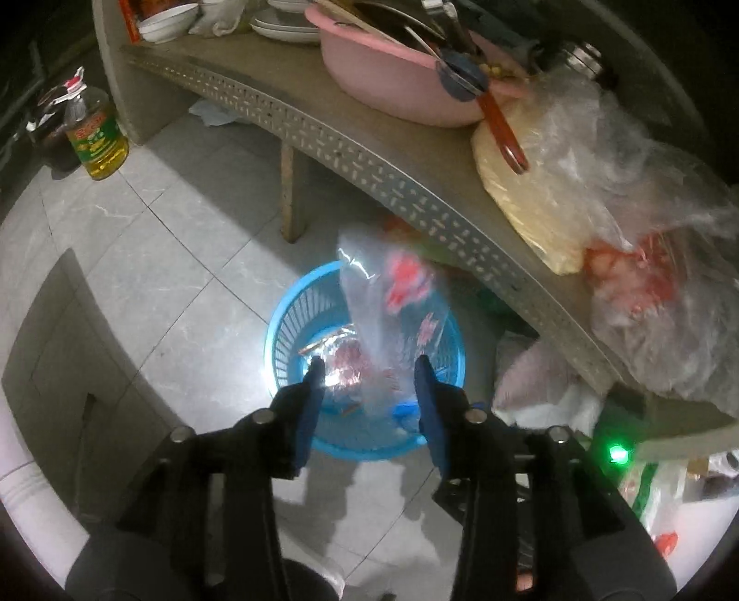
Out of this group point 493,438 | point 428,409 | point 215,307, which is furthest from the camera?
point 215,307

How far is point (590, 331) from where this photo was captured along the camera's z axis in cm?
24.3

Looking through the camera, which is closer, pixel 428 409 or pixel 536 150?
pixel 428 409

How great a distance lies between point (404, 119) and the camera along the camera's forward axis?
0.270 m

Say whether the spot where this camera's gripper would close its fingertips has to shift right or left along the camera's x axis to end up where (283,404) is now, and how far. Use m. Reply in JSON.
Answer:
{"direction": "left", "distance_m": 0.029}

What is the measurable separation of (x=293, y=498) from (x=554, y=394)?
0.544 m

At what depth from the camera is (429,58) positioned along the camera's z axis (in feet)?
0.535

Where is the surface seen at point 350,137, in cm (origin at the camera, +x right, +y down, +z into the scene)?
(-2.0, -15.3, 24.6)

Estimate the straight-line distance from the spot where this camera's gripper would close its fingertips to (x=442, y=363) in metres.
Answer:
0.283

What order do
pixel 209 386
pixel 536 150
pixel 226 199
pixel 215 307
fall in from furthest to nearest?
1. pixel 226 199
2. pixel 215 307
3. pixel 209 386
4. pixel 536 150

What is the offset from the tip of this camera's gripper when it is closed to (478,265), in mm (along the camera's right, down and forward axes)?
(111, -66, 149)

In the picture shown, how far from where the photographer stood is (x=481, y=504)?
4.7cm

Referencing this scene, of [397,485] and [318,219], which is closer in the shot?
[397,485]

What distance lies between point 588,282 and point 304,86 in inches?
15.70

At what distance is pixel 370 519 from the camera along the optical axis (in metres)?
0.448

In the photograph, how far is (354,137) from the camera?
0.247 m

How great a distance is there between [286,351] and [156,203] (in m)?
0.554

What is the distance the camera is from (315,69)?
0.897ft

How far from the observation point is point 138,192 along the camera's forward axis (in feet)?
1.744

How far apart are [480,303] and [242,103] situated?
2.058 feet

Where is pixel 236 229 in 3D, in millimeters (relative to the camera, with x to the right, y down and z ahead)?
(-301, -147, 572)

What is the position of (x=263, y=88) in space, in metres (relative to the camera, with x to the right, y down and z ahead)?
(-0.124, -0.239, 0.248)

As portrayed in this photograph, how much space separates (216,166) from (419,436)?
751 mm

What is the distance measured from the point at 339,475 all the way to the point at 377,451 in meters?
0.237

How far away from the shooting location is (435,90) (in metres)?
0.203

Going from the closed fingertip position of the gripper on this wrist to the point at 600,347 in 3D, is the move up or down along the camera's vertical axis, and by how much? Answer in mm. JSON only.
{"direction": "down", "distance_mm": 24}

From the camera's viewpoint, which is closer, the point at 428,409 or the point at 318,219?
the point at 428,409
